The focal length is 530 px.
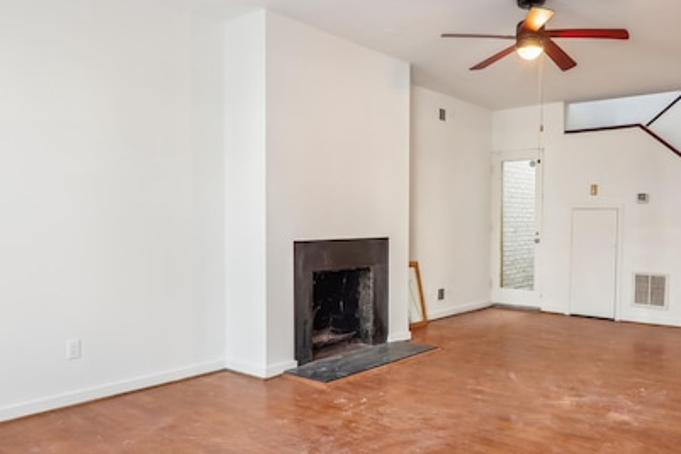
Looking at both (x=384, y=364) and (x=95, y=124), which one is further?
(x=384, y=364)

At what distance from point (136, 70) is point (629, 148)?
5.64 meters

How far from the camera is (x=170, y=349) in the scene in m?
4.40

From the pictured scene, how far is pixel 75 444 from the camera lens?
324 centimetres

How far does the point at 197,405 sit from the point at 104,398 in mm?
701

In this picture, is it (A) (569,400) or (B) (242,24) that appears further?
(B) (242,24)

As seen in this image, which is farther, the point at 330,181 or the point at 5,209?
the point at 330,181

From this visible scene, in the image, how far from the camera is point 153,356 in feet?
14.1

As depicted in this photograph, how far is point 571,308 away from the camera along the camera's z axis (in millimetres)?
6863

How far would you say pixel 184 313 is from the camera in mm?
4466

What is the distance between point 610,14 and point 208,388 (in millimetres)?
4259

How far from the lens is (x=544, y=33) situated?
3.64 m

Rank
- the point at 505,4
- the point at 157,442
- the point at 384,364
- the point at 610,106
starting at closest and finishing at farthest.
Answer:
the point at 157,442 < the point at 505,4 < the point at 384,364 < the point at 610,106

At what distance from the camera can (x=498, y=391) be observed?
3.90 m

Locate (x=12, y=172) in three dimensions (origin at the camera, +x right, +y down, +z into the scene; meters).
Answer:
(-2.03, -0.35, 3.61)

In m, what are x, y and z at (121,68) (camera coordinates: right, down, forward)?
(-1.57, -1.15, 4.06)

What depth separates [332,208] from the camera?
492 centimetres

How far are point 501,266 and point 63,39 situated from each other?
19.3ft

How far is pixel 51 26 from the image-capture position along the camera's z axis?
375cm

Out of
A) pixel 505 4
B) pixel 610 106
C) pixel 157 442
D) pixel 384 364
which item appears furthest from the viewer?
pixel 610 106

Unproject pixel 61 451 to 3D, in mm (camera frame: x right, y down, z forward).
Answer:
(-1495, 1218, 3150)

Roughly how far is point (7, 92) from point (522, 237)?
608cm

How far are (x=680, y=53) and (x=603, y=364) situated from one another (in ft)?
10.0
